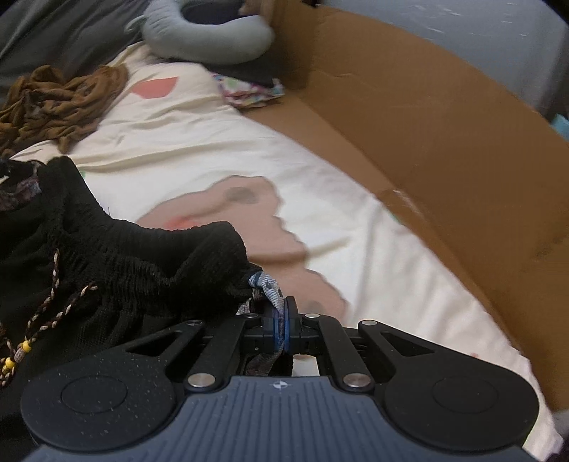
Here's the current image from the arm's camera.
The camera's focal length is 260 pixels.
est. distance the black garment at (117, 256) to point (205, 21): 52.2 cm.
depth reading for the black garment at (117, 256): 13.8 cm.
point (243, 97) camera distance: 42.9 cm.
excess range of point (184, 140) relative to point (412, 361): 26.0 cm.
point (330, 275)/point (345, 199) closer to camera: Point (330, 275).
farther from viewpoint point (450, 244) vs point (205, 21): Point (205, 21).
est. distance point (330, 275) to point (184, 140): 25.6 cm.
